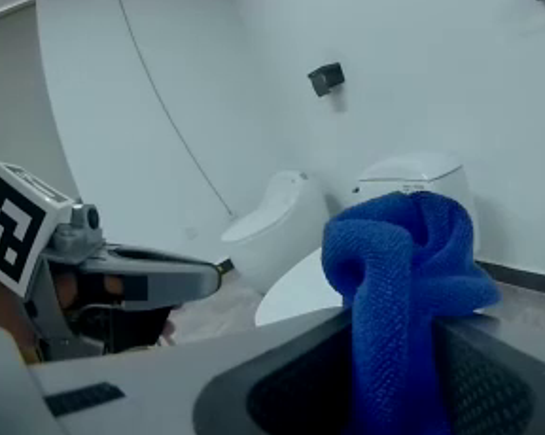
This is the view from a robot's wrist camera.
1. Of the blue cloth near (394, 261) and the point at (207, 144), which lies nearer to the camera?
the blue cloth near (394, 261)
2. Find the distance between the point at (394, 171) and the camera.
83.3 cm
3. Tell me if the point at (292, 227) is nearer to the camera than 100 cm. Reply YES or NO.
NO
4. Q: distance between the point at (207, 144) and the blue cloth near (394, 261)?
235.1 cm
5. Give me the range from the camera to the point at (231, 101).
228.6 cm
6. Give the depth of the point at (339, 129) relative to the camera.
152.6 cm
